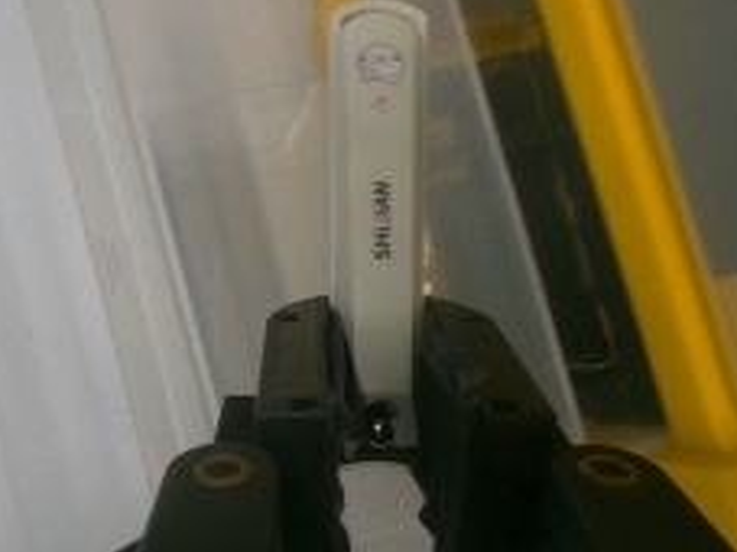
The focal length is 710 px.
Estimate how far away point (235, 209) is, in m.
0.226
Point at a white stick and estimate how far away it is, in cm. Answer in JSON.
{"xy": [381, 176], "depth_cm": 8.6}
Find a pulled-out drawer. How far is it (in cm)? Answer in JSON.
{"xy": [154, 209], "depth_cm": 11.9}
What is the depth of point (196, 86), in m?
0.227
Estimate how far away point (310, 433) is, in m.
0.077
